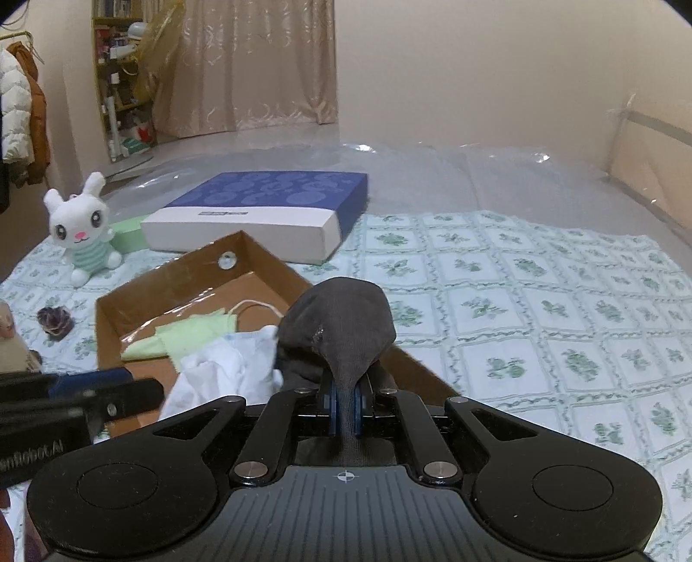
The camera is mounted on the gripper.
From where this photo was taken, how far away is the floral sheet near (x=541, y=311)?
approximately 32.9 cm

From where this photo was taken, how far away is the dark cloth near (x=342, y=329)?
approximately 14.0 cm

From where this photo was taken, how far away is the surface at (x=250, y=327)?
approximately 34.3 cm

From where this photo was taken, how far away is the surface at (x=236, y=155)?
approximately 101.8 cm

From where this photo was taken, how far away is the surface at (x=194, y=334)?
approximately 32.1 cm

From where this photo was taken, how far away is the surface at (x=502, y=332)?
approximately 30.7 cm

